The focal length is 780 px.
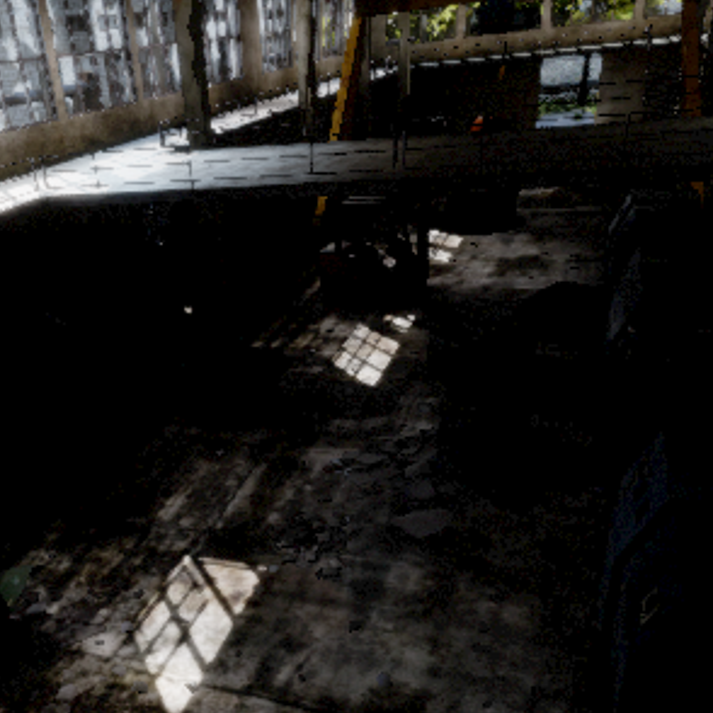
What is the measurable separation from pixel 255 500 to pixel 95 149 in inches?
499

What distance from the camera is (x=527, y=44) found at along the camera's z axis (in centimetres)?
4544

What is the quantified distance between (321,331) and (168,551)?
30.9 feet

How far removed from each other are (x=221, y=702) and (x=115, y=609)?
7.32 feet

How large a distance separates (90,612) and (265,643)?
2370 millimetres

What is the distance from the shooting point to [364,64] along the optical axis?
1384 inches

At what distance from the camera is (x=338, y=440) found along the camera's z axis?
13.6m

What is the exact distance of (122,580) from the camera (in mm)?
9693

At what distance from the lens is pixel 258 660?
8.34 m

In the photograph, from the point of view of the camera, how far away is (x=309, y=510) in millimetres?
11412

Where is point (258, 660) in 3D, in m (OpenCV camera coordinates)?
(-1.10, 3.45, 8.34)

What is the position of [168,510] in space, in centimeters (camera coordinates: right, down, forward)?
(-289, 236, 1144)

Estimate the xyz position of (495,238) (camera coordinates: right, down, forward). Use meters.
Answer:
(4.02, -3.38, 26.45)

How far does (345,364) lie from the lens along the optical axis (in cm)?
1692

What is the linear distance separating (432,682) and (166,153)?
1441 centimetres

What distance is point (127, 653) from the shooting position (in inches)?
330

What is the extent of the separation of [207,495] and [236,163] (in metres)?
7.24

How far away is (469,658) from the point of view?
27.8 feet
